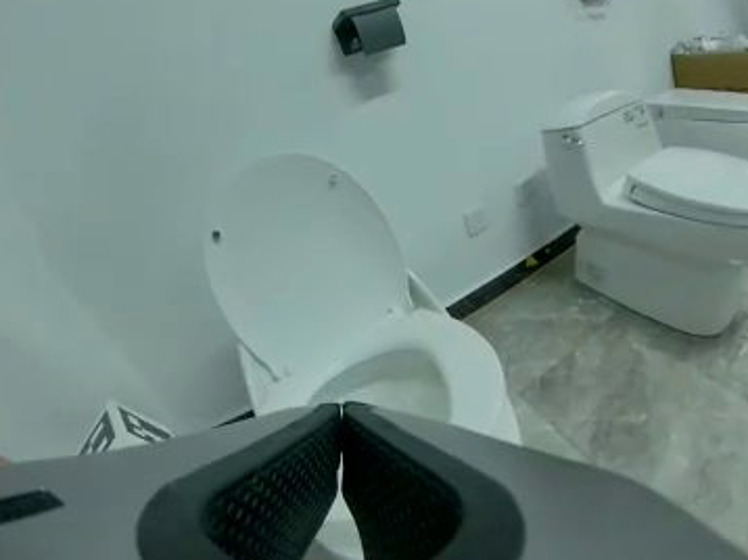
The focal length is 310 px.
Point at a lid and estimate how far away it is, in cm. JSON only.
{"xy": [306, 258], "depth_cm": 61.5}
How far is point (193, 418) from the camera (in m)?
1.003
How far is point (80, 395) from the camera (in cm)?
87.7
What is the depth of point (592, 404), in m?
0.641
